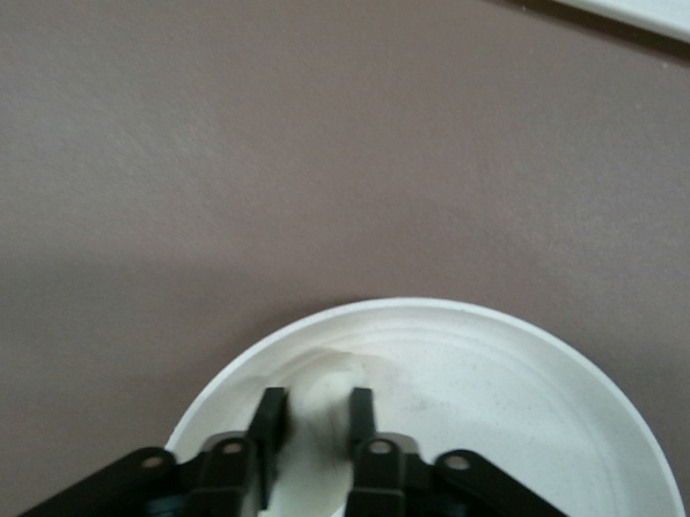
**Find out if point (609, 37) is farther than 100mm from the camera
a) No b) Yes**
b

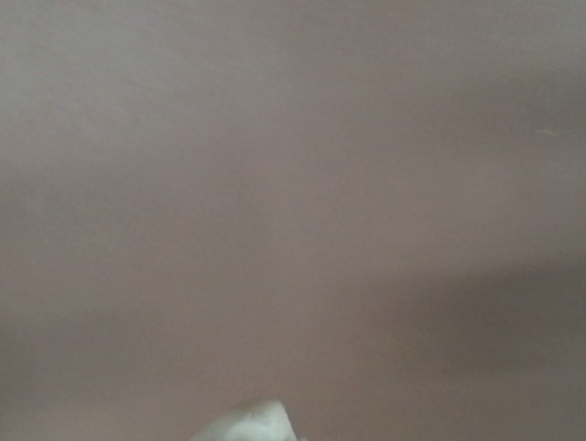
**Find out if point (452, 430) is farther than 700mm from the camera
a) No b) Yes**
a

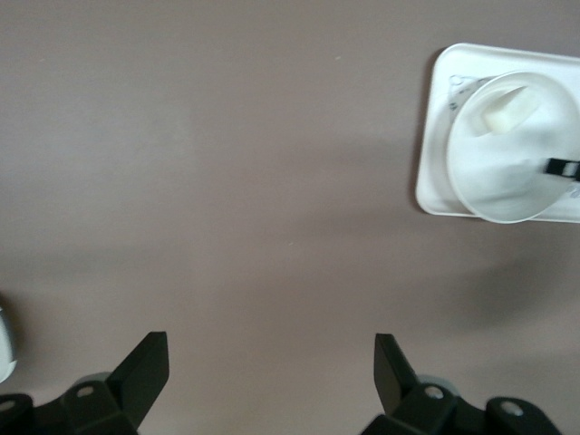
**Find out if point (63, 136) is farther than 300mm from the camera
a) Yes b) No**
a

